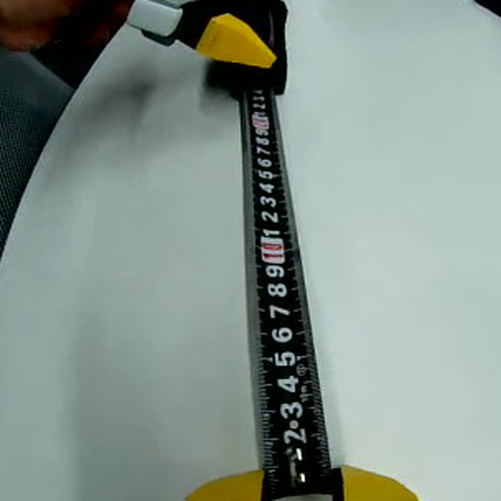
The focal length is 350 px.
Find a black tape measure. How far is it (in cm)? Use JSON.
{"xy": [295, 462], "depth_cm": 10.7}
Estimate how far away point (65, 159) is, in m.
0.21
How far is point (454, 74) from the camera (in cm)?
23.2
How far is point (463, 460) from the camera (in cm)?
12.4
